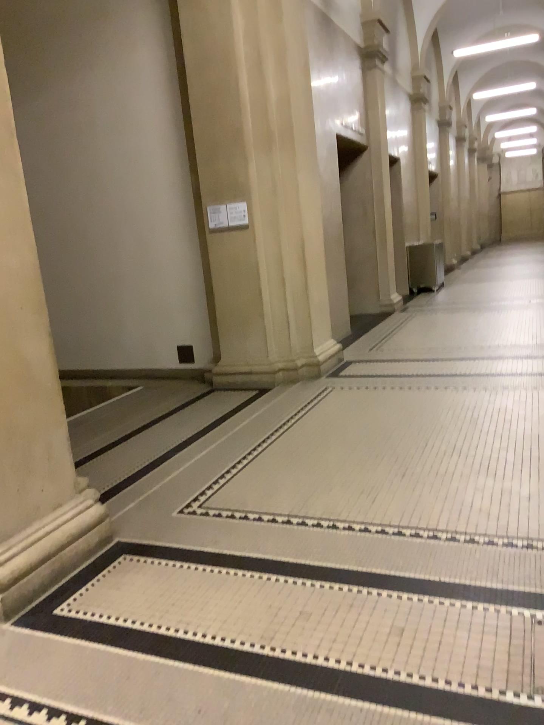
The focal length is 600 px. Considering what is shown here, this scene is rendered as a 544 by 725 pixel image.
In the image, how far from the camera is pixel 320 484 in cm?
348

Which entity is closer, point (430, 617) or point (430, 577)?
point (430, 617)

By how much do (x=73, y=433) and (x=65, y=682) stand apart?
2980 millimetres

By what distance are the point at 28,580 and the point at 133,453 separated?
180 cm

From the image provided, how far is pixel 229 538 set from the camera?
297cm

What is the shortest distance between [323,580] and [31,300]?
1.78 metres

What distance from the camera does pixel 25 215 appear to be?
273 cm

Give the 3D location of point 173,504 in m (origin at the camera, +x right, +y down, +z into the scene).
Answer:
(-0.56, 0.85, 3.42)

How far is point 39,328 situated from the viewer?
2.79m

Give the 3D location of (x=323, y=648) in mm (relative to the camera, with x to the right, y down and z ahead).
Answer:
(182, 1024, 2100)

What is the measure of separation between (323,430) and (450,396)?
1238 mm

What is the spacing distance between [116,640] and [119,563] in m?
0.62

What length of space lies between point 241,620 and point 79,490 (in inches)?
46.7

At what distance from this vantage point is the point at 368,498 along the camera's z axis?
127 inches

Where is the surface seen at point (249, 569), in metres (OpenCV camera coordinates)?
(-0.10, 0.95, 2.68)

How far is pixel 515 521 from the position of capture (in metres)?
2.82

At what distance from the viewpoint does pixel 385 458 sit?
377cm

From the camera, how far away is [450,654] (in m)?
2.01

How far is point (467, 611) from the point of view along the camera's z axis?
2.23 metres
